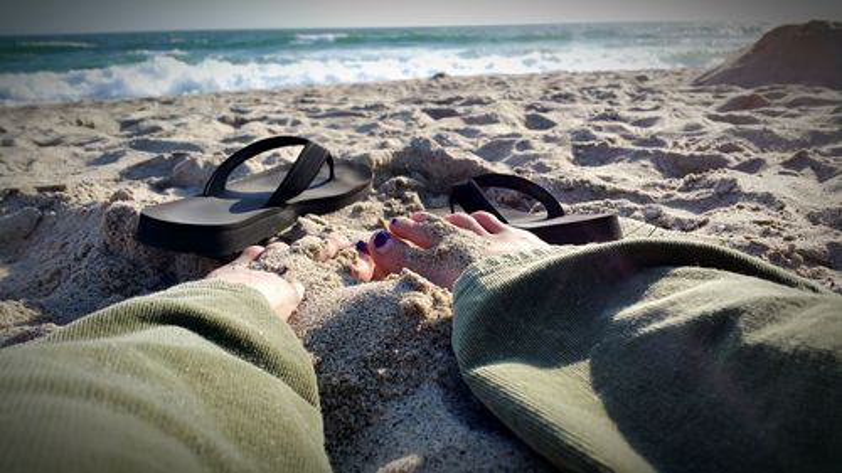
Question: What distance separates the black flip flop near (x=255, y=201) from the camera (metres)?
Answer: About 0.645 metres

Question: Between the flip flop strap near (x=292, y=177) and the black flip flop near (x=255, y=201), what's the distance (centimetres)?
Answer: About 3.9 centimetres

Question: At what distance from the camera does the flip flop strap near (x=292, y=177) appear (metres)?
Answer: About 0.640 metres

